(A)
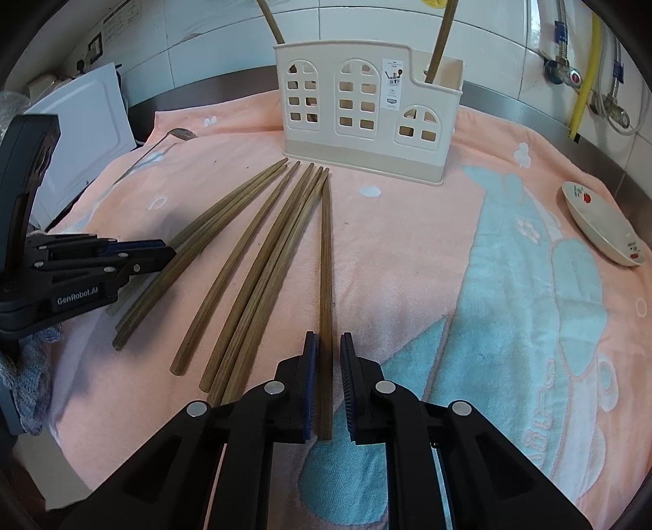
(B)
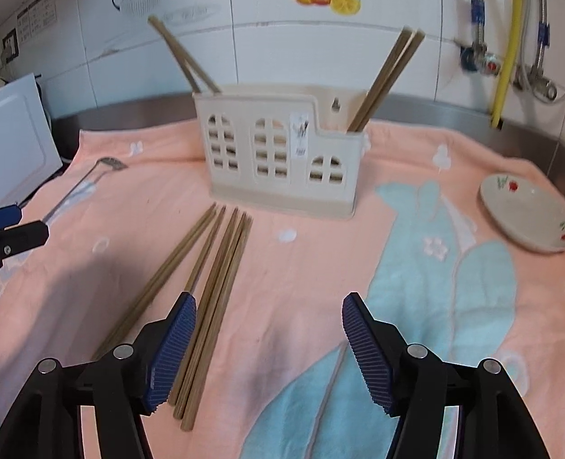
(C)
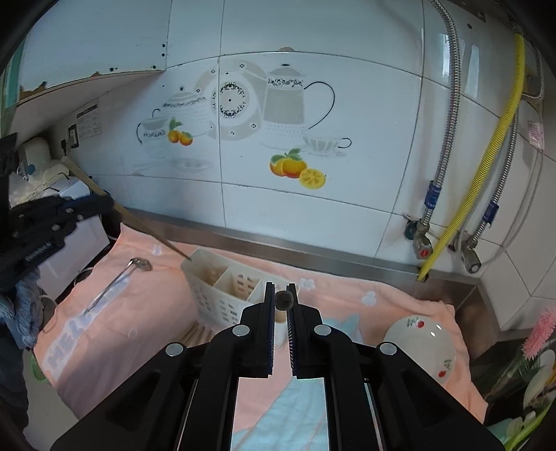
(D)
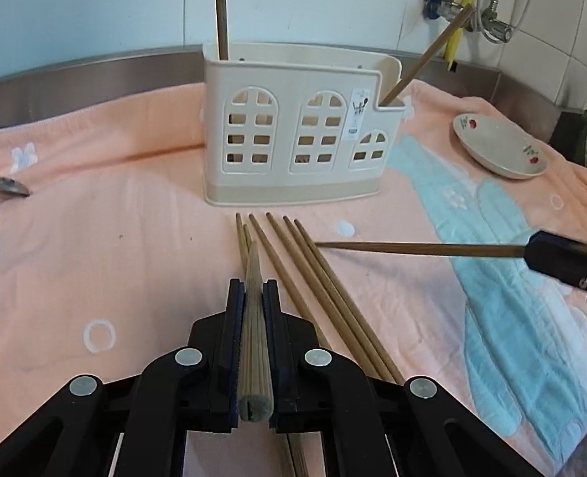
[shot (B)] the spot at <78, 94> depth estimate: 0.44 m
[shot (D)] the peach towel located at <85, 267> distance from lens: 0.24 m
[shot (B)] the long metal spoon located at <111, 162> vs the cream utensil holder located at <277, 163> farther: The long metal spoon
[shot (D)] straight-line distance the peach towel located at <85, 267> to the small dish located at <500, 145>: 0.63 m
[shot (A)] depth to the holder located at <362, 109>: 0.20 m
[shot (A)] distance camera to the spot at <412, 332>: 0.13 m
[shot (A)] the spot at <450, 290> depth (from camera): 0.15 m
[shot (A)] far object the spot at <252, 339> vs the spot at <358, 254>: The spot at <358, 254>
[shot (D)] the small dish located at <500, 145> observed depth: 0.51 m
